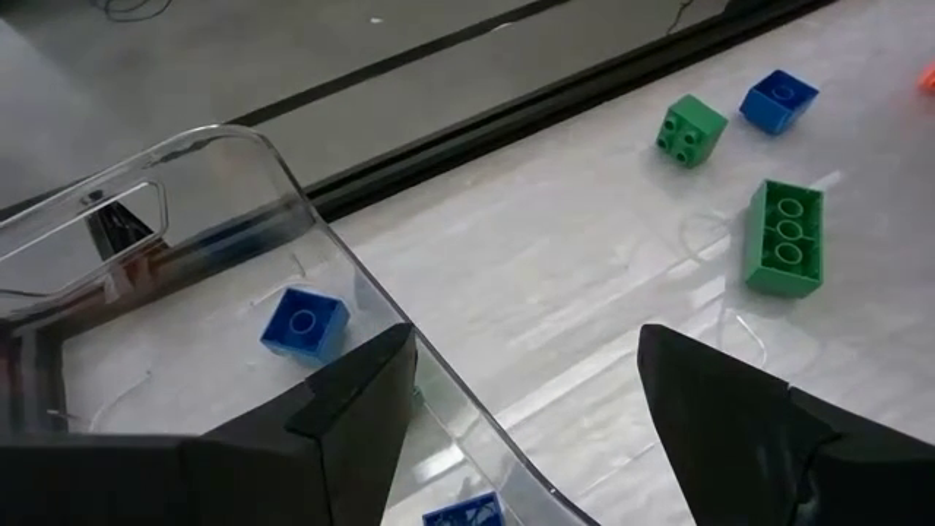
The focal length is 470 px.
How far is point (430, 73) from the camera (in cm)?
170.4
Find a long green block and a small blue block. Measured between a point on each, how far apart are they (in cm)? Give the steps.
Long green block: at (783, 272), depth ≈ 24.6 cm
Small blue block: at (780, 97), depth ≈ 32.0 cm
Offset across the image ≈ 12.8 cm
Depth offset = 32.0 − 24.6 = 7.4 cm
Total distance = √(offset across the image² + depth offset²) = √(12.8² + 7.4²) = 14.8 cm
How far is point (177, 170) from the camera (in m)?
0.21
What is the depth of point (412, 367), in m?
0.11
